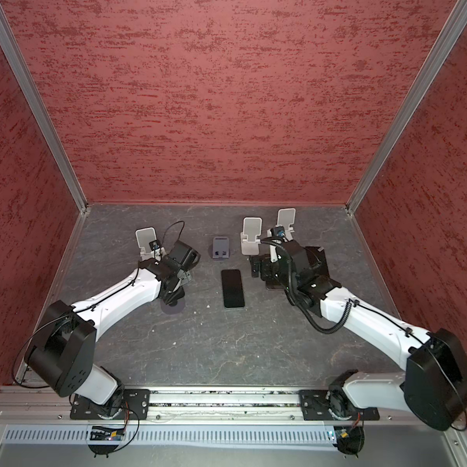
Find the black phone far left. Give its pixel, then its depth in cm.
(235, 298), 95.1 cm
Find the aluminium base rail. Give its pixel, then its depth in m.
(13, 406), 0.773 m
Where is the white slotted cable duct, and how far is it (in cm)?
(202, 439), 71.7 cm
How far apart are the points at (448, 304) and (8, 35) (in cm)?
140.2
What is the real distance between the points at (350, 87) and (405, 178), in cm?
35.6
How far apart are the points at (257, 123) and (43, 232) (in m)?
0.838
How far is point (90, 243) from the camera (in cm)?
110.9
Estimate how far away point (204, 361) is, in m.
0.830
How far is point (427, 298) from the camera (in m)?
0.854
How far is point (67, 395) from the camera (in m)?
0.449
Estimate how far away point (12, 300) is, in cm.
82.2
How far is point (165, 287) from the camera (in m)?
0.625
